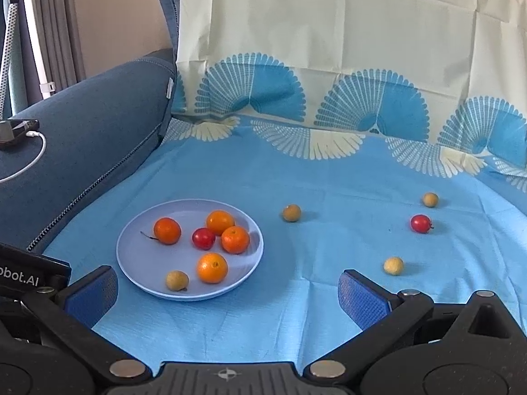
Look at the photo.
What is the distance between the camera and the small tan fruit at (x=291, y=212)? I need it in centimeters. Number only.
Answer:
50.9
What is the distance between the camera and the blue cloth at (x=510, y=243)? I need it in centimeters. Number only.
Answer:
41.4
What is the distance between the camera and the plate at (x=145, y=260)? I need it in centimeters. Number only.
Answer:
43.2
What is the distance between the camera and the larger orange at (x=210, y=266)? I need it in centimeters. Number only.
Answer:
39.1
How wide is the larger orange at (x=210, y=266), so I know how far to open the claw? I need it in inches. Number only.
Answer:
1.4
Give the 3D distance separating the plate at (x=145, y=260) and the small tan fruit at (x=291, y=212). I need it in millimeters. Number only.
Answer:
226
